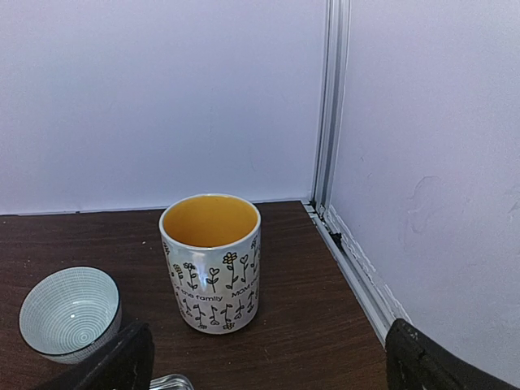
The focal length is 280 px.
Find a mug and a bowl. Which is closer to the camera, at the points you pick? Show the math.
Mug: pixel (210, 231), depth ≈ 27.4 cm
Bowl: pixel (71, 310), depth ≈ 22.7 cm
Depths: 22.7 < 27.4
Closer: bowl
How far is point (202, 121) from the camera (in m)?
0.44
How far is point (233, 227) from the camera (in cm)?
26.9
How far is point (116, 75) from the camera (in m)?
0.38
